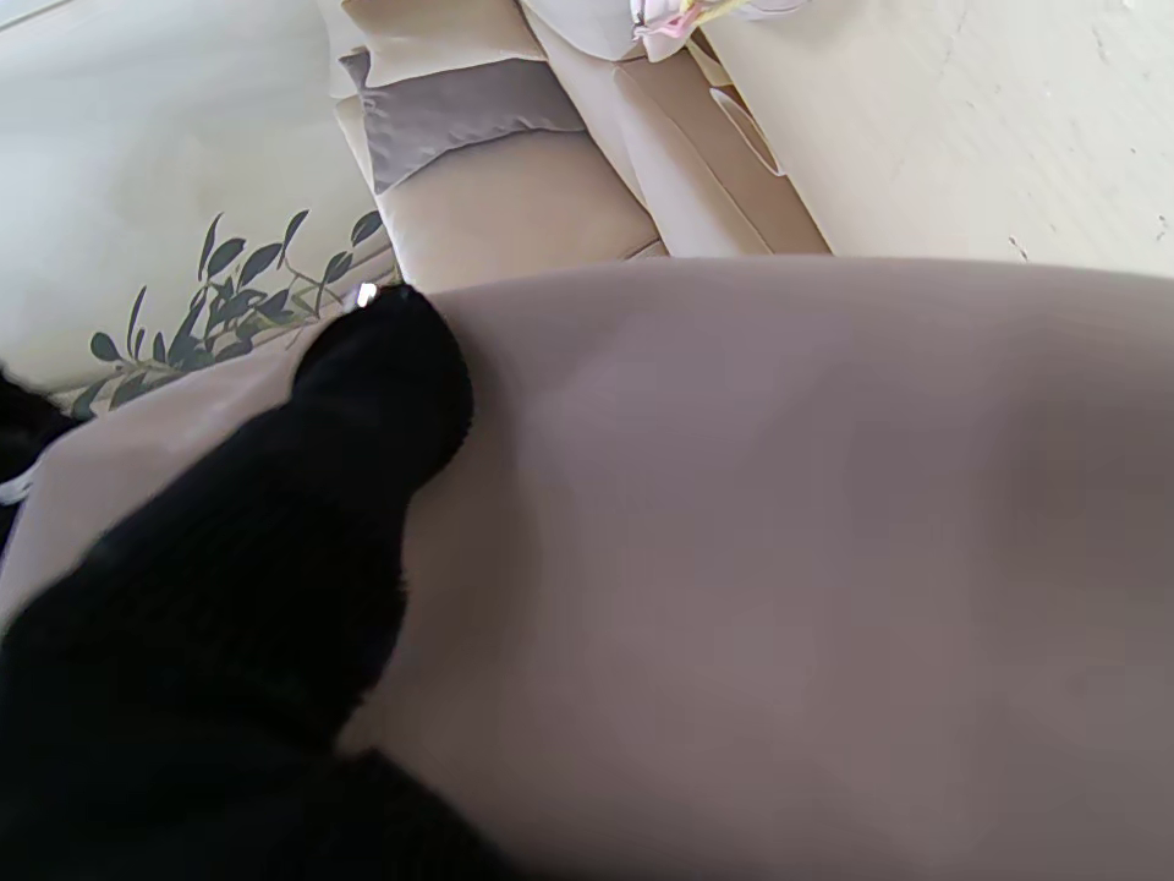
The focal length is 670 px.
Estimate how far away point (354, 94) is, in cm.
63.8
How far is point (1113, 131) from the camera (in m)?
0.224
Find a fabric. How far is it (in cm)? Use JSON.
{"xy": [445, 111], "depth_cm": 62.2}
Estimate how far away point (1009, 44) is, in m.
0.257
